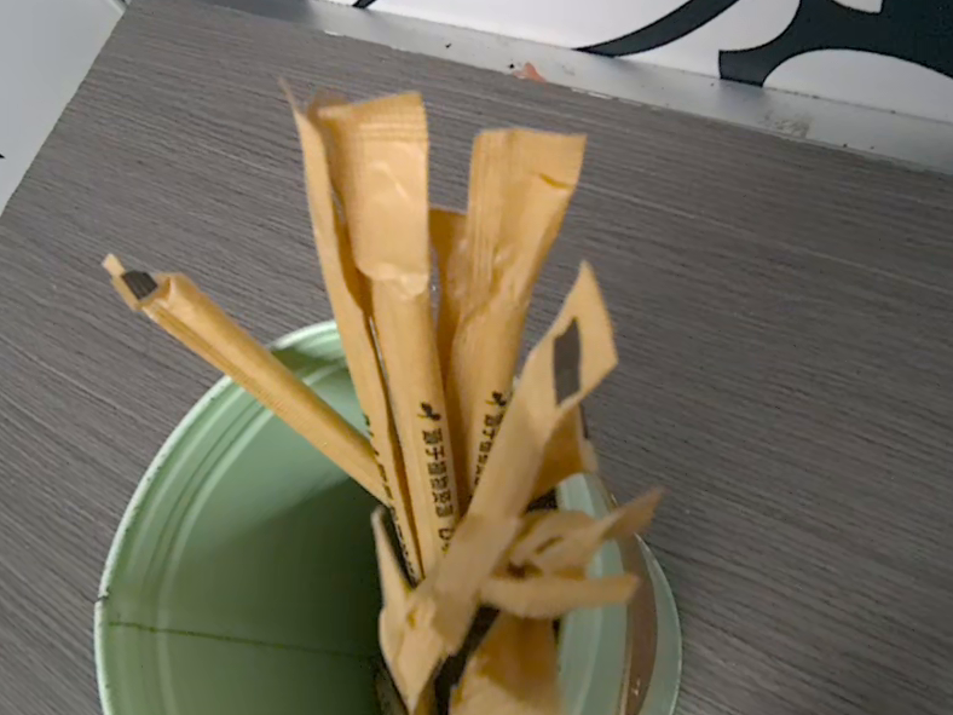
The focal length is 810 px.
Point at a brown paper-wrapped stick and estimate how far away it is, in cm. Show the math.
Location: (520, 161)
Opposite edges: (469, 483), (531, 130)
Size in the image = sqrt((531 - 469)^2 + (483 - 130)^2) = 358 px
Real size ≈ 5.5 cm
Distance from the camera = focal length * real size / size in the image = 810 * 5.5 / 358 = 12.4 cm
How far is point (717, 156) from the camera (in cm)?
34.4
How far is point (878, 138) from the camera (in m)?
0.341
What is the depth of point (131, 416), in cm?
39.8
